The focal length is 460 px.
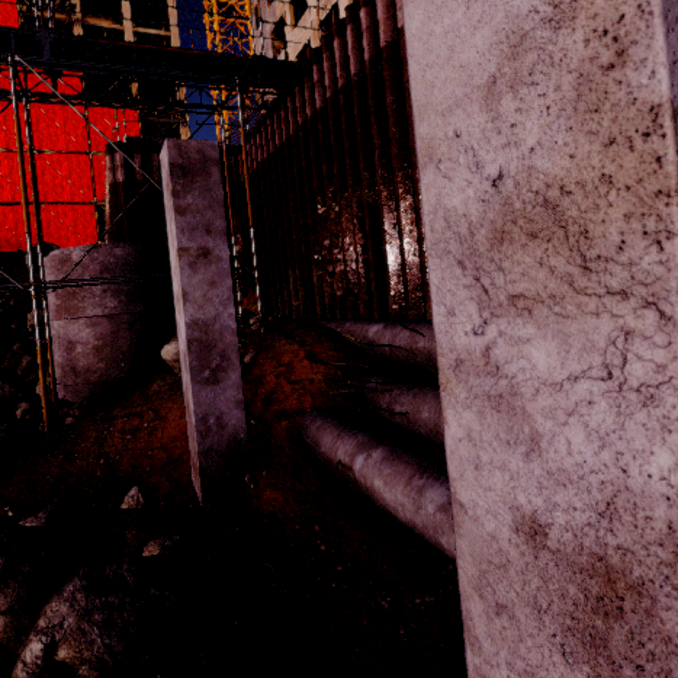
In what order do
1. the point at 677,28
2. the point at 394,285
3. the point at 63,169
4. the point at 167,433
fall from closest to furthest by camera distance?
the point at 677,28, the point at 167,433, the point at 394,285, the point at 63,169

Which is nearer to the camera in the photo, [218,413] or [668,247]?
[668,247]

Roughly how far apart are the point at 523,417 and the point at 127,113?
142 feet

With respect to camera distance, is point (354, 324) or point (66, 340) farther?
point (66, 340)

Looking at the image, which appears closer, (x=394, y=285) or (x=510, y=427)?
(x=510, y=427)

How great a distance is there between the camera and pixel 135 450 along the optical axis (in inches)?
287

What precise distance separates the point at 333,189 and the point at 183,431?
5.55 m

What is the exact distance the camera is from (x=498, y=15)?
0.93 metres

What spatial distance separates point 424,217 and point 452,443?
61cm

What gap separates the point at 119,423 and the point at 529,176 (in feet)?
27.3

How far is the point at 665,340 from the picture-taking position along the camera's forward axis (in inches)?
30.4

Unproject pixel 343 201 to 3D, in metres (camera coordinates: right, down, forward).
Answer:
(0.08, -2.77, 9.05)

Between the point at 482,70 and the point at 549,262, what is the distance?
0.45m

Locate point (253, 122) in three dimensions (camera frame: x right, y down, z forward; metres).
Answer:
(-3.47, -8.76, 17.82)

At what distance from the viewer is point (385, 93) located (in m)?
7.49

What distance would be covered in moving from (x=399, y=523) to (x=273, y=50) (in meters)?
39.3

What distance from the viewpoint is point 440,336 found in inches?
49.5

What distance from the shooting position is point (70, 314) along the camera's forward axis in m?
10.1

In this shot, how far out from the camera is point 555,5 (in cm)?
82

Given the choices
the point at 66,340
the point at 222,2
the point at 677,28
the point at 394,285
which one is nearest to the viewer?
the point at 677,28

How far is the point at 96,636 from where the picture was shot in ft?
8.18

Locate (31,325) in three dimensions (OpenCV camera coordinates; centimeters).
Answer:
(-1267, -57, 1839)

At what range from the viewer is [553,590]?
3.48ft
